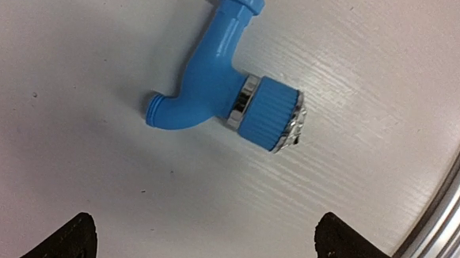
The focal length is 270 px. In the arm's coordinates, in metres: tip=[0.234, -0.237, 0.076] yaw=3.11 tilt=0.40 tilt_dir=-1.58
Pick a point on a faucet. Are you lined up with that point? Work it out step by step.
Faucet: pixel (261, 108)
Going straight down, the gripper lands at: (211, 163)
Error right in the picture: about 0.026 m
Error up in the picture: about 0.041 m
Picture right, in the arm's axes = (cos(yaw), sin(yaw)) = (cos(3.11), sin(3.11)) = (-1.000, 0.032)
Picture up, in the arm's axes = (-sin(yaw), cos(yaw)) = (-0.032, -1.000)
Move = error right * picture right + error up * picture up = 0.026 * (-1.000, 0.032) + 0.041 * (-0.032, -1.000) = (-0.027, -0.040) m
New position = tip + move = (0.234, -0.237) + (-0.027, -0.040) = (0.207, -0.277) m
Length of the move = sqrt((-0.027)^2 + (-0.040)^2) = 0.048 m
Lined up (within 0.02 m)? 0.048 >= 0.02, so no
